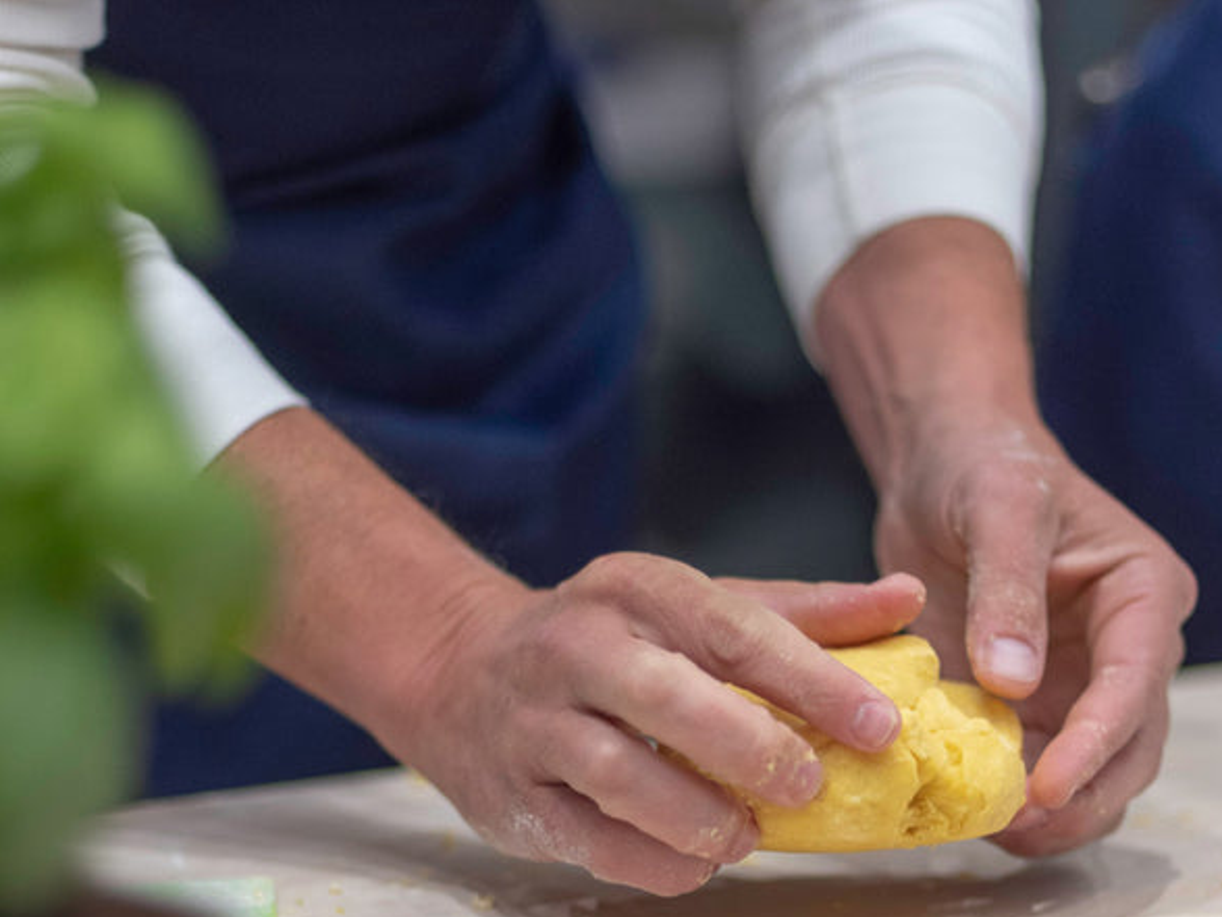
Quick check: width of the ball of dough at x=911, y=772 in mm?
76 millimetres
